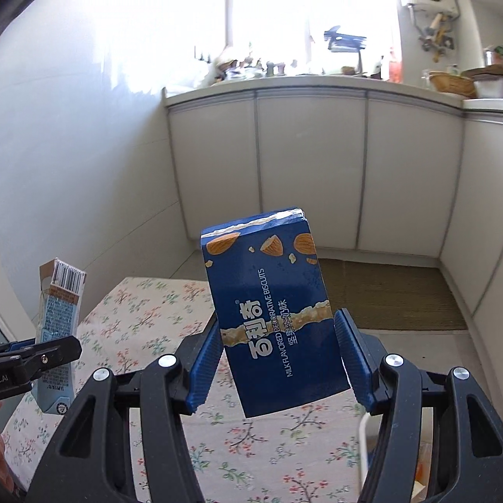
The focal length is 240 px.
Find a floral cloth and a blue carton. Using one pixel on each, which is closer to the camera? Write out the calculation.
Floral cloth: pixel (297, 454), depth: about 22.7 cm
Blue carton: pixel (261, 260), depth: about 11.8 cm
Compare the depths: 11.8 < 22.7
Answer: blue carton
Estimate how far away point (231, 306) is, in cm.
11.2
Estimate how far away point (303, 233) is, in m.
0.123
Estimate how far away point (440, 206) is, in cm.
79.7
